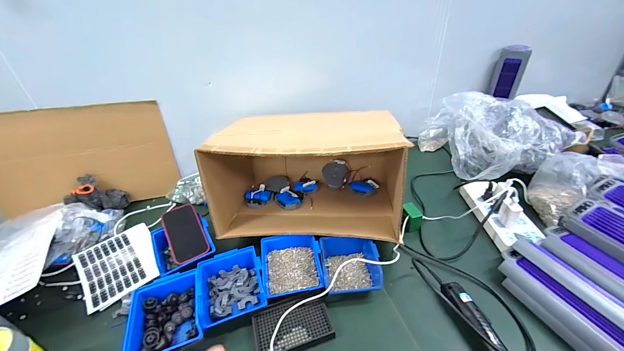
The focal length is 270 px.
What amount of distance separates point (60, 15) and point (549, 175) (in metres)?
1.33

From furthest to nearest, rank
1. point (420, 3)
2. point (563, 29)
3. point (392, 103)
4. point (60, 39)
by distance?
point (563, 29) > point (392, 103) > point (420, 3) > point (60, 39)

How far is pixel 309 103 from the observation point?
1063 mm

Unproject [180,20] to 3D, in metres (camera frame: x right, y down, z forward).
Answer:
(-0.422, -0.500, 0.854)

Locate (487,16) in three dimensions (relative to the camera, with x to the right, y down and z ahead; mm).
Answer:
(1160, -1054, 1758)

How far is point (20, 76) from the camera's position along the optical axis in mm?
637

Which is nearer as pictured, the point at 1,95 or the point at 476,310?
the point at 476,310

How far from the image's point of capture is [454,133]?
35.35 inches

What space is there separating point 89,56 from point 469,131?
115.5cm

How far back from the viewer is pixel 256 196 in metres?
0.75

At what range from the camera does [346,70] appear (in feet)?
3.22

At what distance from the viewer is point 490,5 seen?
1.70 m

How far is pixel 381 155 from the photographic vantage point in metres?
0.79

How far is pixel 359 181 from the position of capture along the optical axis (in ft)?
2.58

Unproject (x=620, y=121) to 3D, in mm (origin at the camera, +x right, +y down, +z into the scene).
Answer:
(1176, -207, 1014)

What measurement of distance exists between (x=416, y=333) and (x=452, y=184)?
1.587ft

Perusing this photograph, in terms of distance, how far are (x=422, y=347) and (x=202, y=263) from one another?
43.6 cm

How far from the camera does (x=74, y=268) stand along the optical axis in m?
0.62

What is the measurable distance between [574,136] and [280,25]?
1.02m

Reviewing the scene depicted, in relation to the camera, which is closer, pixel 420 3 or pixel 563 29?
pixel 420 3

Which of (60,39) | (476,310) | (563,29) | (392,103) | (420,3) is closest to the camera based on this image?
(476,310)

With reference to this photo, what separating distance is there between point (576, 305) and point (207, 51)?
1154mm

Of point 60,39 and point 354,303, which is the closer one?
point 354,303
